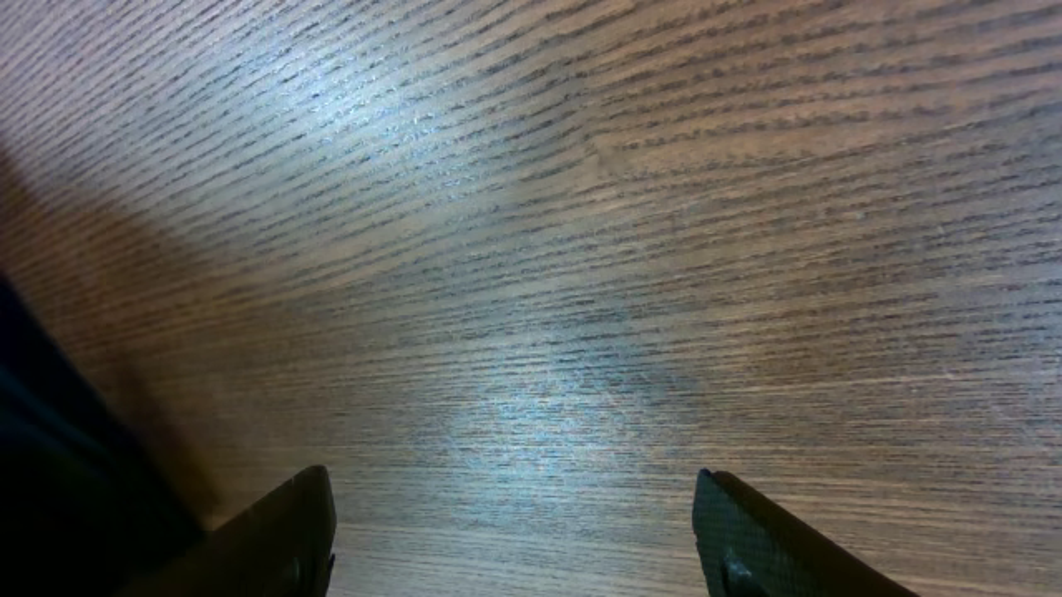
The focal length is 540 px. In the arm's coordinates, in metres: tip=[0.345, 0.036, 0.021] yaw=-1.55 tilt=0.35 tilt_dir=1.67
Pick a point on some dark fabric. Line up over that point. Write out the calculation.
Dark fabric: pixel (97, 523)
Where the gripper would land: (573, 392)
Offset right in the image ≈ -0.179 m
Offset up in the image ≈ -0.093 m
Image right, in the arm's axes = (cos(yaw), sin(yaw)) = (cos(-1.55), sin(-1.55)) = (0.021, -1.000)
Image up, in the arm's axes = (-sin(yaw), cos(yaw)) = (1.000, 0.021)
Move = offset right * image right + offset up * image up = -0.179 * (0.021, -1.000) + (-0.093) * (1.000, 0.021) = (-0.097, 0.177) m
Target = tip + move = (0.345, 0.036) + (-0.097, 0.177) = (0.248, 0.213) m
Distance to move = sqrt((-0.097)^2 + 0.177^2) = 0.202 m
Lined up already (within 0.02 m)? 0.202 >= 0.02, so no
